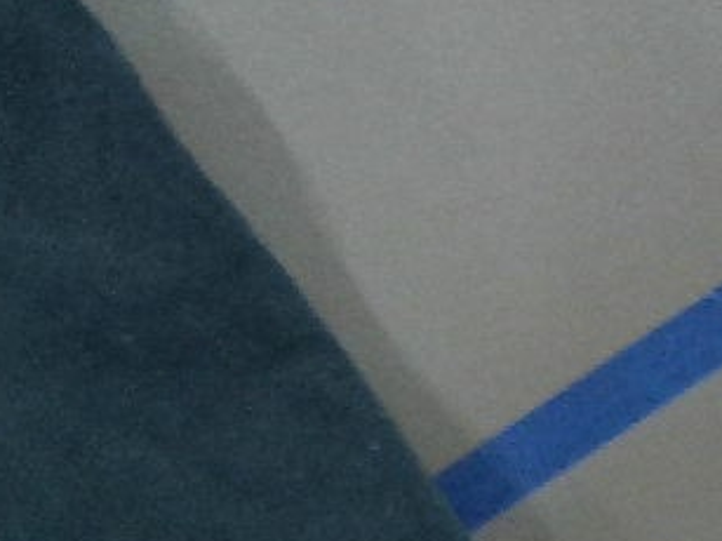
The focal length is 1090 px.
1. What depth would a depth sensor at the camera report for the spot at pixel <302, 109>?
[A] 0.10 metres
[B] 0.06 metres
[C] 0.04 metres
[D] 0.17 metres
[D] 0.17 metres
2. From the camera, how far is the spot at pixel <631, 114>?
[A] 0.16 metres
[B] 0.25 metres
[A] 0.16 metres
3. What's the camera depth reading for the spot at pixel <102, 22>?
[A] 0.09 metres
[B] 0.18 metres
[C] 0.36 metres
[B] 0.18 metres
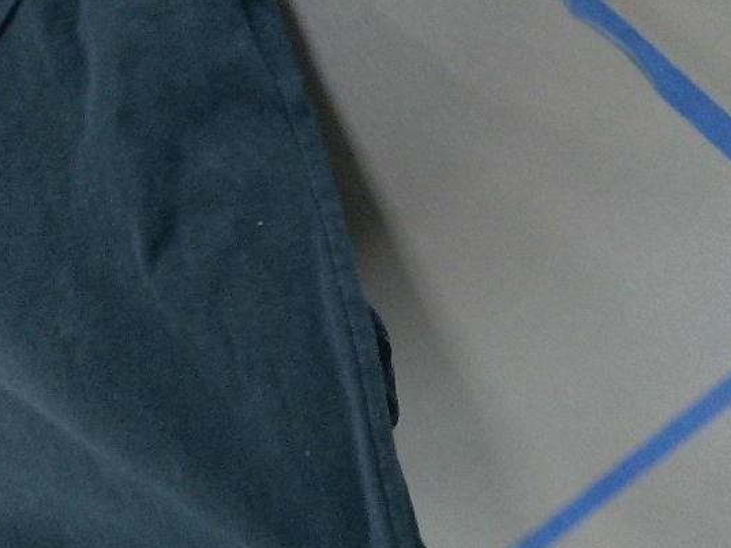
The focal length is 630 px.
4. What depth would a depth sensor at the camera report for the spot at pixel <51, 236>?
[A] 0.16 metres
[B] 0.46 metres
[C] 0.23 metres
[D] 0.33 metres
[C] 0.23 metres
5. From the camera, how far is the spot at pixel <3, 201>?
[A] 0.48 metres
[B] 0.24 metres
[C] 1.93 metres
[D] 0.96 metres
[B] 0.24 metres
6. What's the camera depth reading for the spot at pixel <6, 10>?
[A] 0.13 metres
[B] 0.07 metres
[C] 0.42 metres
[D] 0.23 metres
[D] 0.23 metres
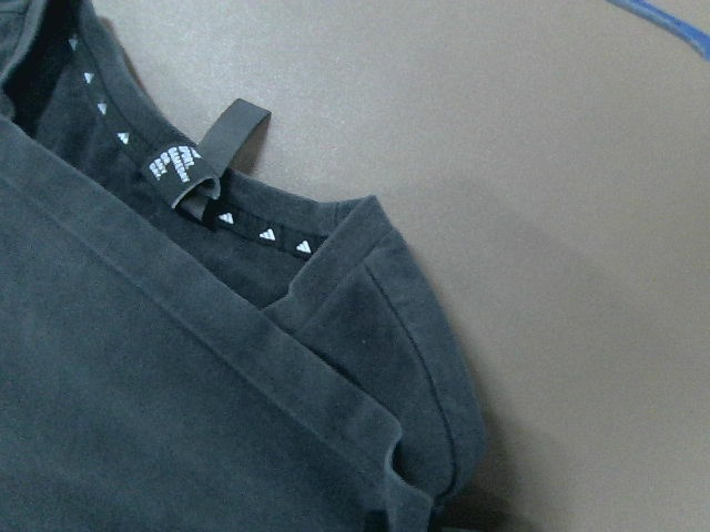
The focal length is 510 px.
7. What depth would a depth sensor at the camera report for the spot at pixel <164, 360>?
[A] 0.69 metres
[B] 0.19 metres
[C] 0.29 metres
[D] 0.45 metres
[B] 0.19 metres
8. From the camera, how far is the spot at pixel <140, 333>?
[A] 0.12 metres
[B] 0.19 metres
[B] 0.19 metres
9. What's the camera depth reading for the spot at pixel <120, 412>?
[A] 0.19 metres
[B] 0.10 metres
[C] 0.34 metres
[A] 0.19 metres
